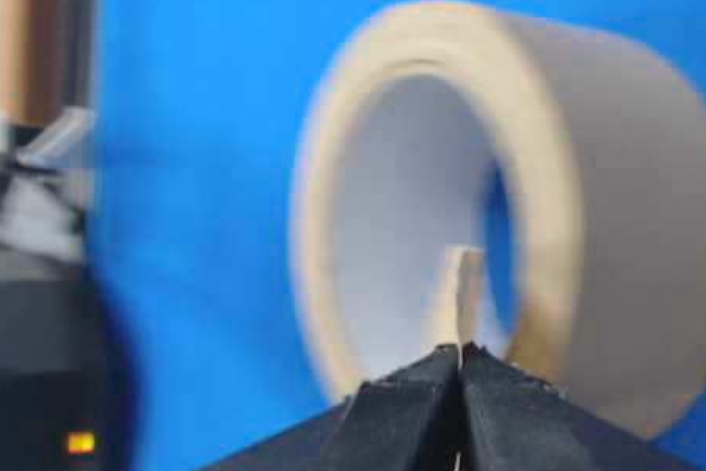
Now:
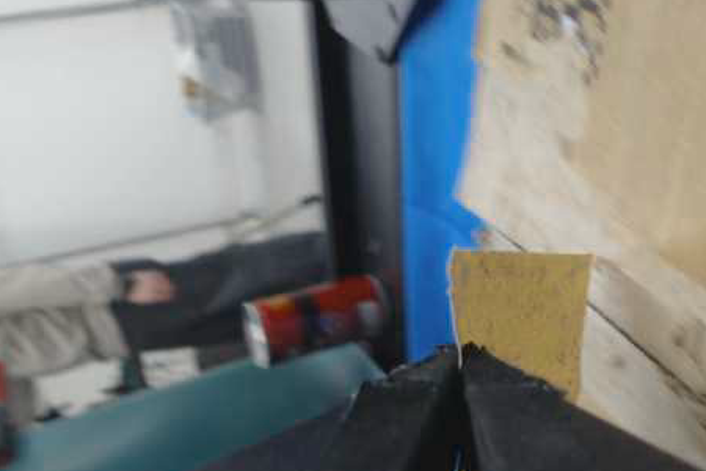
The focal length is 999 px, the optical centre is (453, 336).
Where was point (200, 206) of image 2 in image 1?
out of view
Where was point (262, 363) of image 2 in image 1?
out of view
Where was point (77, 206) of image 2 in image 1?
out of view
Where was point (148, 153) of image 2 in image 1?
out of view
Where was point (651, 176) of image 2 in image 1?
out of view
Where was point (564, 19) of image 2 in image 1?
out of view
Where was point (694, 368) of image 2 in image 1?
out of view
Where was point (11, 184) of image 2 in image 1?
out of view
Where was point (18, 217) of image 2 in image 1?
out of view
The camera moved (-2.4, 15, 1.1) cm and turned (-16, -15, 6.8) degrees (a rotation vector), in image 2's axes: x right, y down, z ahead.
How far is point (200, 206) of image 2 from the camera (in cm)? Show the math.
Same point in image 1: out of view, so can't triangulate
Depth ≈ 383.6 cm
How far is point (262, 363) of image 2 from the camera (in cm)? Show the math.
Same point in image 1: out of view, so can't triangulate
Depth ≈ 85.9 cm
